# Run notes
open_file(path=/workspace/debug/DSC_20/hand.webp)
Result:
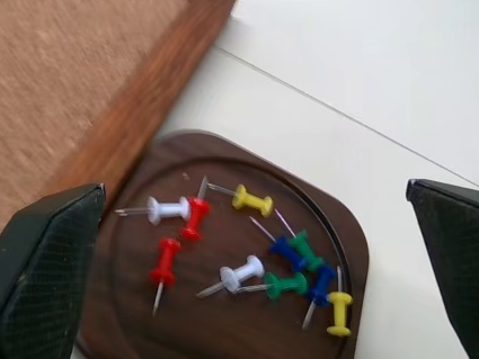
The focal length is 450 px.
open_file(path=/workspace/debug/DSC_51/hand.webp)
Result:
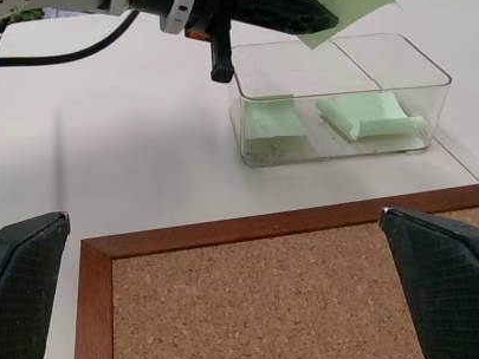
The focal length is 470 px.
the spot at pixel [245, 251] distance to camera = 26.9cm
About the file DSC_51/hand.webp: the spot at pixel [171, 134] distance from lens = 38.6cm
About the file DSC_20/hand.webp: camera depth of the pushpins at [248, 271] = 15.5cm
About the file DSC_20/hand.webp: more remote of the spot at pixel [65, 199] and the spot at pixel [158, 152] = the spot at pixel [158, 152]
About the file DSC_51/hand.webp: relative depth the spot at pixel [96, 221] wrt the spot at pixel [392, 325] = 7.1cm
